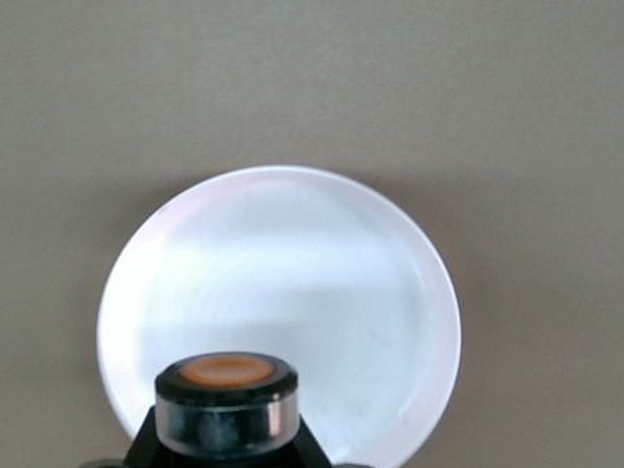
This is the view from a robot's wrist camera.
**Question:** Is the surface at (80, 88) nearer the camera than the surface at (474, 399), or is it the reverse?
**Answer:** the surface at (80, 88)

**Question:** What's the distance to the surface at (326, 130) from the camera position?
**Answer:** 273mm

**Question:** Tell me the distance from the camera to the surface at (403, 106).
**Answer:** 273mm

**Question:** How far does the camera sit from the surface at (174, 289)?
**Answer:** 279mm

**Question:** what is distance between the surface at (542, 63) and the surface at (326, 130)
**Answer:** 109mm

